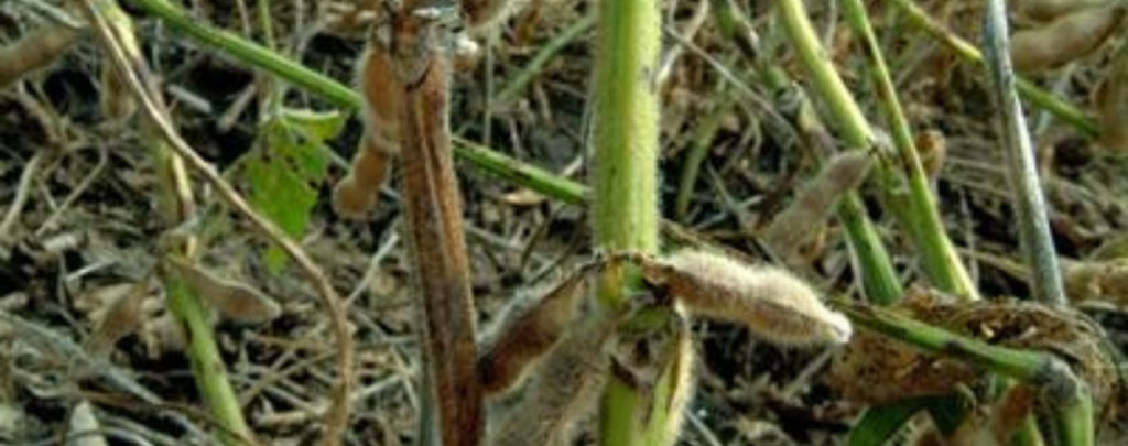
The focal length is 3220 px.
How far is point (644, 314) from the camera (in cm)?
61.6
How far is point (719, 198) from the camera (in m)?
1.14
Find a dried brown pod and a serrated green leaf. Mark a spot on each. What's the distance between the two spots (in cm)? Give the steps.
Dried brown pod: pixel (747, 297), depth ≈ 60.7 cm
Serrated green leaf: pixel (289, 170), depth ≈ 89.4 cm
Offset in the image plane ≈ 11.5 cm
Depth offset = 89.4 - 60.7 = 28.7 cm
Total distance = √(offset in the image plane² + depth offset²) = √(11.5² + 28.7²) = 30.9 cm
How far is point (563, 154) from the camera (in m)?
1.15
